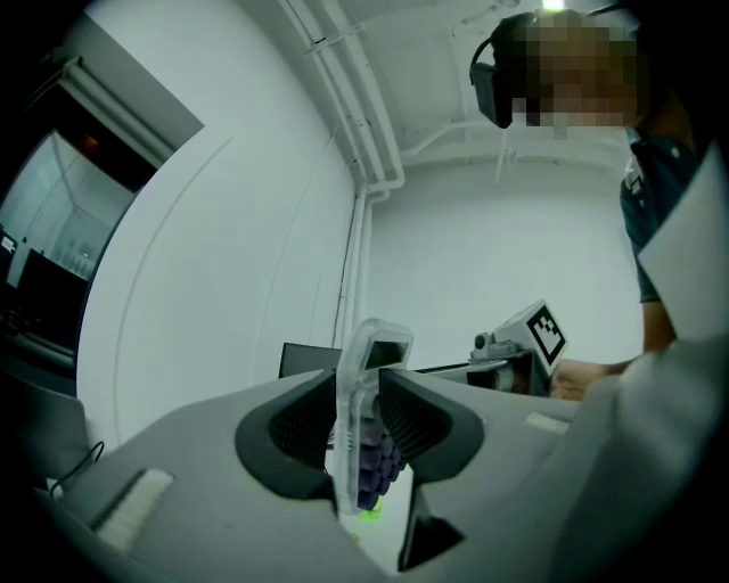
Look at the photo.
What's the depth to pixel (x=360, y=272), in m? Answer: ~1.409 m
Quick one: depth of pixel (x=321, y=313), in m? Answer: ~0.977 m
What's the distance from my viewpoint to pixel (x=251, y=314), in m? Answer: ~0.560 m
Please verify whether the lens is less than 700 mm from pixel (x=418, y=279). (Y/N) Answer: N
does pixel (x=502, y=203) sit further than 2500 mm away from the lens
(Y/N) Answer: N
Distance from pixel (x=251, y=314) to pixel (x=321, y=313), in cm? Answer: ~45.1 cm
